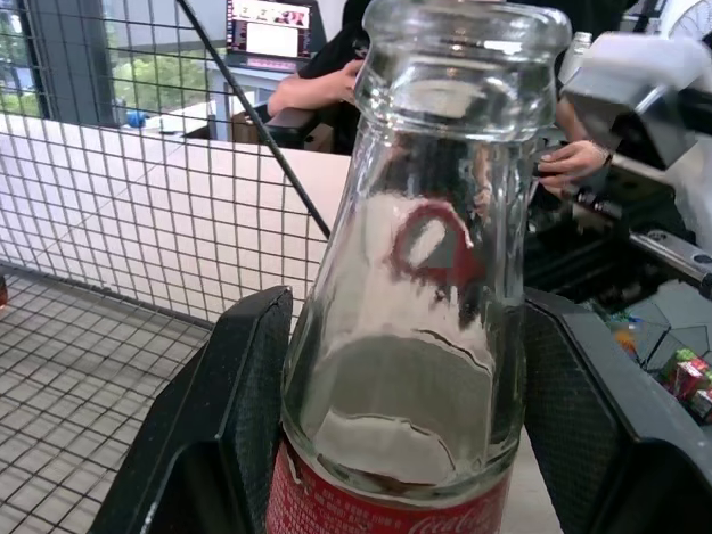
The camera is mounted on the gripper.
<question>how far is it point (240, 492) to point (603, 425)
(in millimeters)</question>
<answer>Straight-line distance, point (240, 492) to point (603, 425): 50 mm.</answer>
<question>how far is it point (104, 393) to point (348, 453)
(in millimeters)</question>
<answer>Straight-line distance, point (104, 393) to point (348, 453): 194 mm.</answer>
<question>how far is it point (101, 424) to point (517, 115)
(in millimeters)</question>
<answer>Straight-line distance, point (101, 424) to point (517, 115): 216 mm.</answer>
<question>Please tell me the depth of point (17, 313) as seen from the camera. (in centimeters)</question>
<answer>The distance from the camera to point (17, 313) is 26.4 cm.</answer>
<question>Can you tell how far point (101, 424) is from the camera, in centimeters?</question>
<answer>The camera is separated from point (101, 424) by 20.4 cm.</answer>
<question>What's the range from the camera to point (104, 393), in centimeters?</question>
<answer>The camera sees point (104, 393) at a depth of 22.0 cm.</answer>
